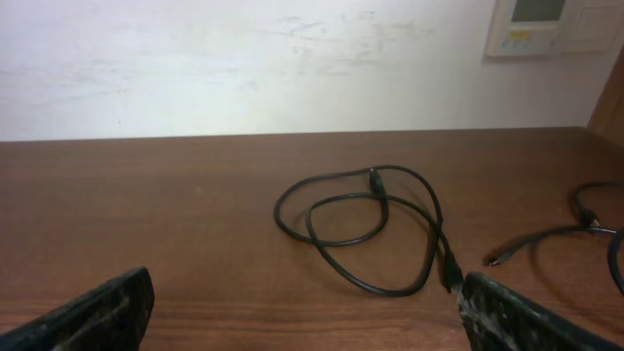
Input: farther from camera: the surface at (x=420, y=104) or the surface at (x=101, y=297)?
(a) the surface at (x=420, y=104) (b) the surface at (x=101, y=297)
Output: a
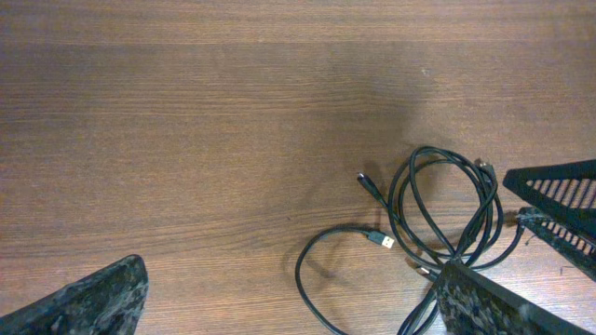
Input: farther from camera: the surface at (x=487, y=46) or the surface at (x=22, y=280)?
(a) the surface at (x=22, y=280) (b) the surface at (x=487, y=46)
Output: b
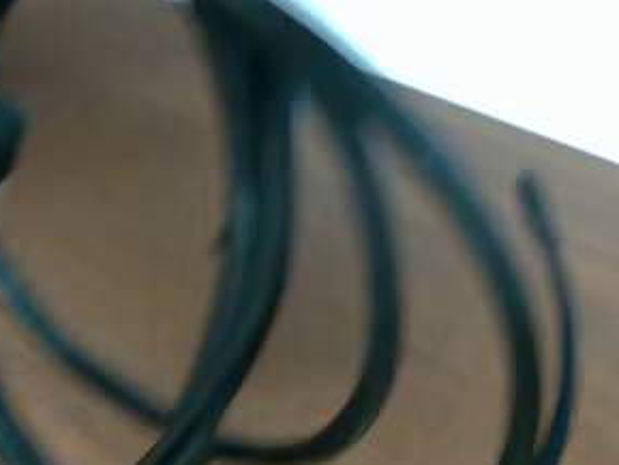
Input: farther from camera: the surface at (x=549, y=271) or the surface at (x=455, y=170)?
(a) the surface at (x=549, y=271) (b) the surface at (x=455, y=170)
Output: b
